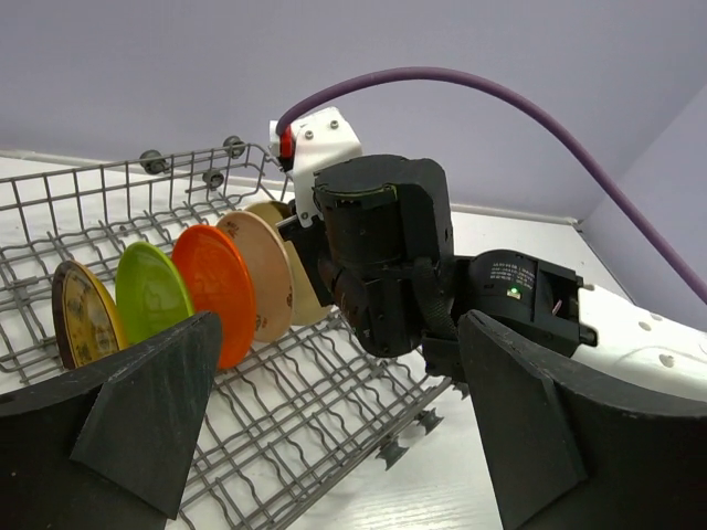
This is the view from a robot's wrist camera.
How far is the point at <86, 427> from where the picture was taken?

~3 inches

Quick one: depth of the point at <31, 21>?

~20 inches

closest to cam between the point at <145, 287> and the point at <355, 226>?

the point at <355, 226>

Find out if the point at <146, 269> is farther than 36 inches from the camera

no

Please estimate how far the point at <145, 287> lies from the point at <200, 393>.

~13 inches

How far does the camera sit from the point at <200, 393>?

~5 inches

I'd like the distance from the camera to the point at <581, 407>.

~3 inches

Quick check: how far is the point at <86, 427> from the point at <581, 407>?

~3 inches

